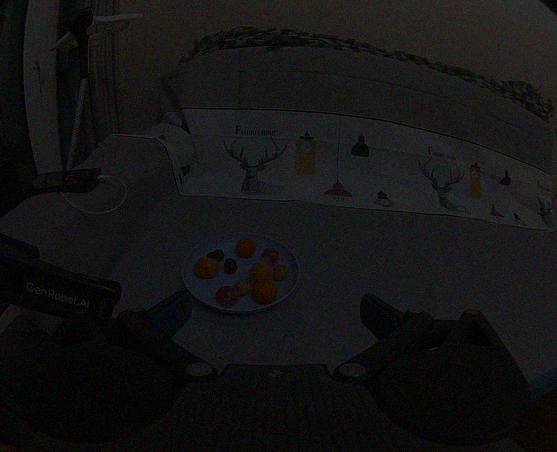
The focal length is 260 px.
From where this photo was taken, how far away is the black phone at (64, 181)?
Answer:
Approx. 0.35 m.
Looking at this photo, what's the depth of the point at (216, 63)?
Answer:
Approx. 0.70 m.
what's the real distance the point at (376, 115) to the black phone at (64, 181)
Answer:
Approx. 0.82 m.
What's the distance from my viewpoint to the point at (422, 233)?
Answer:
Approx. 0.58 m.
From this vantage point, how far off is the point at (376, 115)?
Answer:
Approx. 0.70 m.
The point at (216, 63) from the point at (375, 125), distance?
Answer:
Approx. 0.54 m.
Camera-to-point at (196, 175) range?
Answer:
Approx. 0.75 m.
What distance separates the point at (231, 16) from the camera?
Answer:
Approx. 0.71 m.
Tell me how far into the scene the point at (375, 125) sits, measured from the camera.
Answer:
Approx. 0.71 m.
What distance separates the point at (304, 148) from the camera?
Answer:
Approx. 0.75 m.
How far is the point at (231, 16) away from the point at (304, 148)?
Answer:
Approx. 0.61 m.
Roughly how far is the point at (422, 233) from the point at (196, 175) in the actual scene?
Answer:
Approx. 0.65 m.
